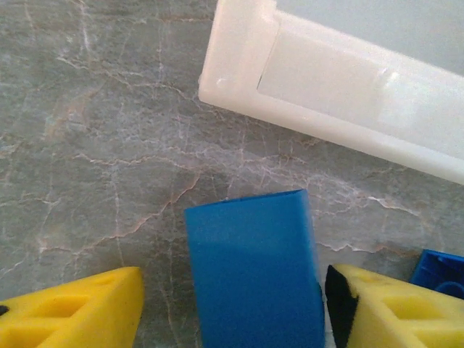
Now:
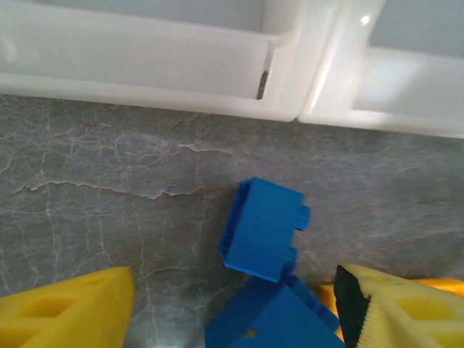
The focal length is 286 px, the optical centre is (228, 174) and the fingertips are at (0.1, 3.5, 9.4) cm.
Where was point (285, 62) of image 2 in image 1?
out of view
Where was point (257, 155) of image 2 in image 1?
[443, 223]
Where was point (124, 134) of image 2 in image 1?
[317, 174]
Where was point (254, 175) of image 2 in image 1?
[439, 245]
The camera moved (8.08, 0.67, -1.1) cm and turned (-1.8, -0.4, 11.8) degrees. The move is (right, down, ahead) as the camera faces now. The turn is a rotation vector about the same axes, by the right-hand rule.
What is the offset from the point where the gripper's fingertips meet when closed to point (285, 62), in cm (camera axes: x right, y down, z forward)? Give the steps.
In image 1: out of view, so can't triangulate
Depth ≈ 8.6 cm
Right of the camera = (x - centre x) · depth / focal length = (285 - 228) · 8.6 / 286 = 1.7 cm
Down from the camera = (y - centre y) · depth / focal length = (62 - 174) · 8.6 / 286 = -3.4 cm
From the fingertips = (right, down, depth) - fingertips = (1.7, -3.4, 8.6) - (0.1, 3.5, 9.4) = (1.6, -6.9, -0.8) cm
Between the fingers? no
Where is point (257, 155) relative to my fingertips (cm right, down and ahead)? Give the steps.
In image 1: (443, 223)
Lens distortion: small
With the camera's turn undone = (443, 223) rotated by (1.8, 0.4, -11.8) degrees = (450, 169)
Shift in x = 450 - 257 = 193 px
Pixels from centre = 450 - 228 = 222 px
Depth = (focal length · move right - pixels from centre · move ahead) / shift = (286 · 8.08 - 222 · (-1.1)) / 193 = (2310.88 - (-244.2)) / 193 = 2555.08 / 193 = 13.2 cm
Right of the camera = (x - centre x) · depth / focal length = (257 - 228) · 13.2 / 286 = 1.3 cm
Down from the camera = (y - centre y) · depth / focal length = (155 - 174) · 13.2 / 286 = -0.9 cm
From the fingertips = (right, down, depth) - fingertips = (1.3, -0.9, 13.2) - (0.1, 3.5, 9.4) = (1.2, -4.4, 3.8) cm
Between the fingers? no
